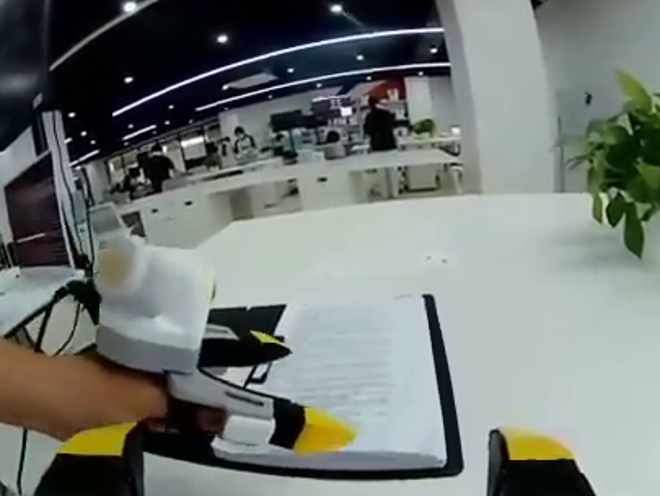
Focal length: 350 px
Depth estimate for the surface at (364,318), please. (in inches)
18.4 inches
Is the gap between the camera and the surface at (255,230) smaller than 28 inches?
no
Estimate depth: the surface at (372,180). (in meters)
4.873 meters
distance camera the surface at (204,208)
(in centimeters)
266.4 centimeters
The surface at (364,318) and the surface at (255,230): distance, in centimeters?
72.2 centimeters
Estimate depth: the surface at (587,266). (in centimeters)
51.3 centimeters
